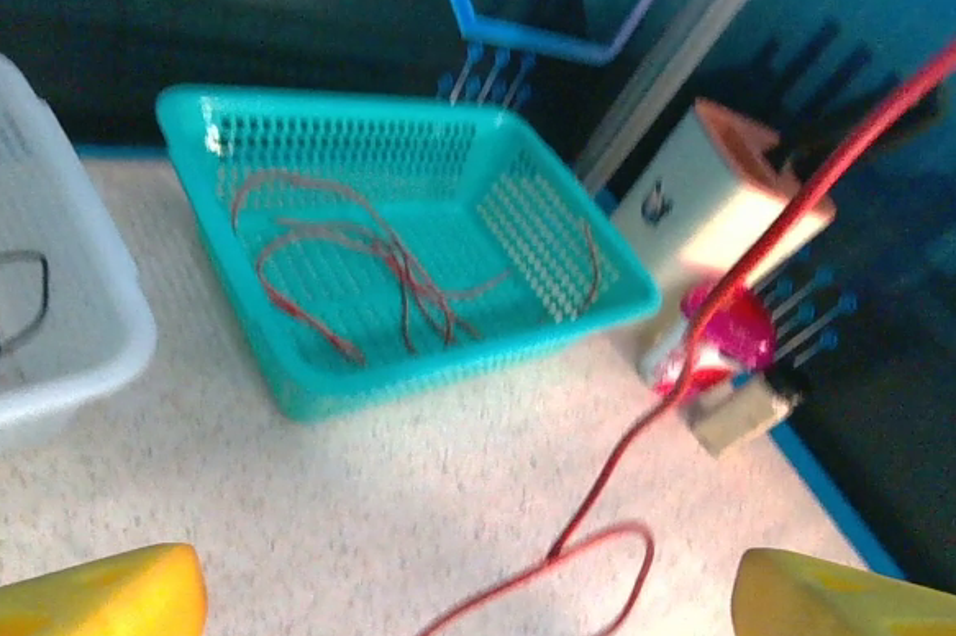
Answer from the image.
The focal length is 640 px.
1. What is the distance that the fingertips are from the white basket at (10, 184)?
1) 28.7 cm
2) 41.7 cm
2)
